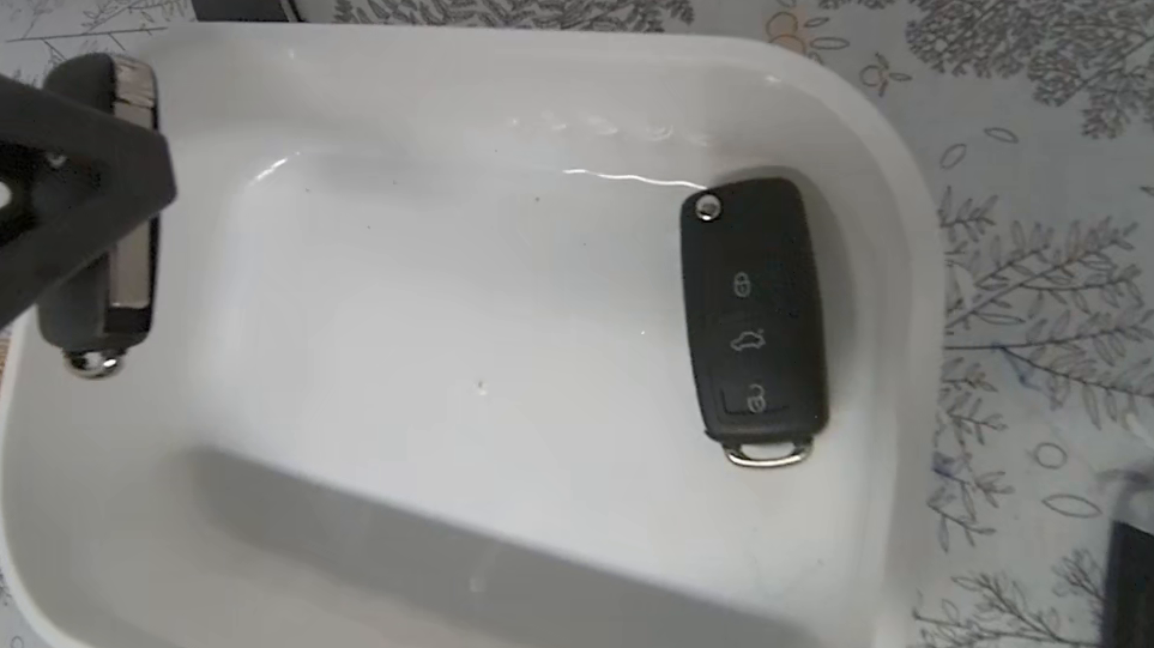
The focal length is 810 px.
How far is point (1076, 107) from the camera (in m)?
0.203
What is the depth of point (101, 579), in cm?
23.5
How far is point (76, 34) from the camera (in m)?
0.347
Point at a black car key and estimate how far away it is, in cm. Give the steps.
Location: (750, 268)
Edges: (688, 330), (821, 316)
Size in the image = √((821 - 688)² + (330 - 316)²) = 134 px
Physical size ≈ 3.3 cm
Distance = focal length · physical size / size in the image = 810 · 3.3 / 134 = 19.9 cm
